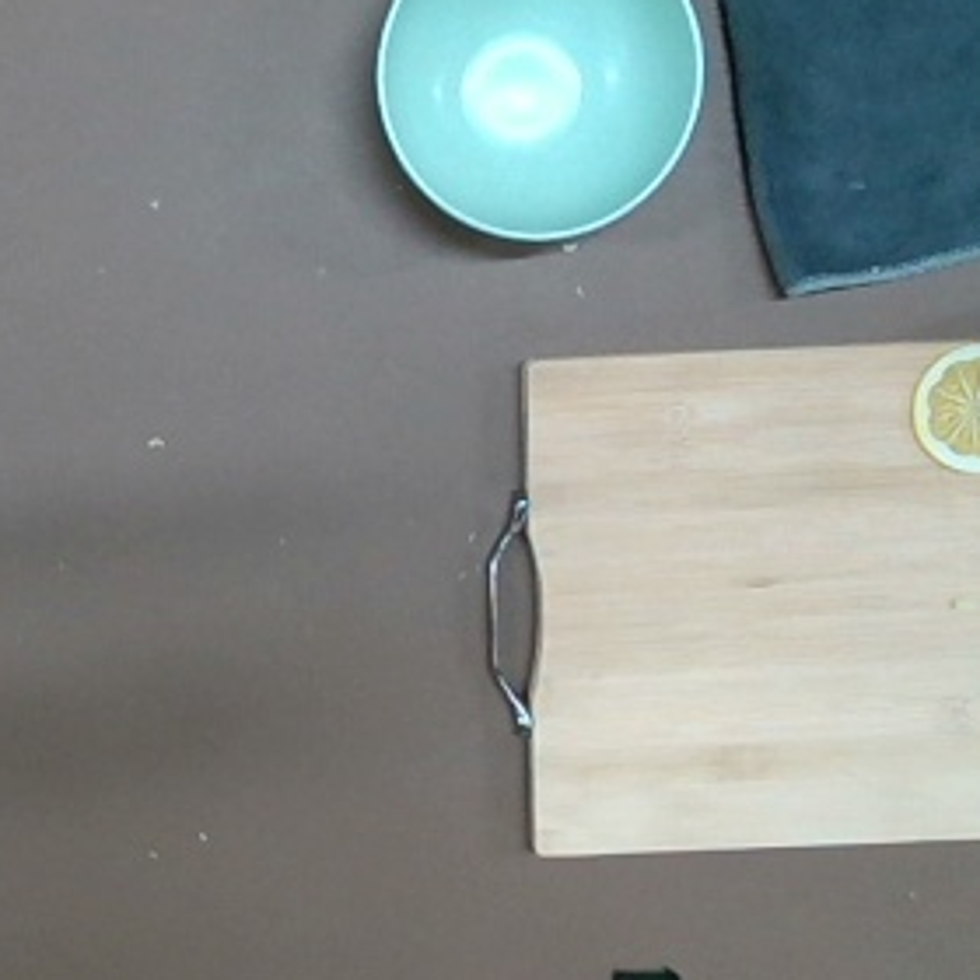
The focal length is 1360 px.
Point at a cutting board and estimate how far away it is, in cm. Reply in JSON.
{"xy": [792, 610], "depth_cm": 63.0}
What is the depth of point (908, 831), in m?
0.646
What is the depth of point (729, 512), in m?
0.624
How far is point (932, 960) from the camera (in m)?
0.663
